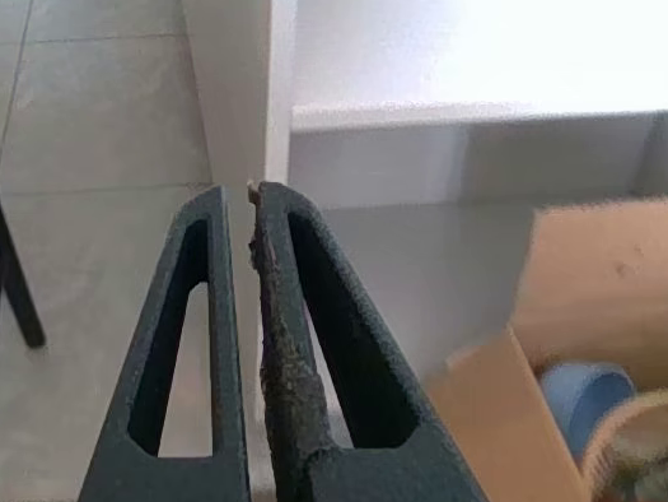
Operator: Is it the case that the point at <379, 170> is closer to the camera than the point at <150, 47>? Yes or no?
Robot: yes
Operator: What's the depth to the point at <84, 29>? Roughly is fine. Don't use digits.
Robot: one hundred seventy-eight centimetres
Operator: is the point at <84, 43> further away than 74 centimetres from cam
Yes or no?
Robot: yes
Operator: 90 centimetres: is the point at <594, 105> farther than that from the camera? Yes or no?
Robot: no
Operator: For the point at <456, 390> and the point at <433, 87>, whose distance to the camera is larger?
Robot: the point at <456, 390>
Operator: How far do you reckon the point at <594, 105> is from the point at <456, 390>? Roughly is fine. Don't use digits.
Robot: twenty-nine centimetres
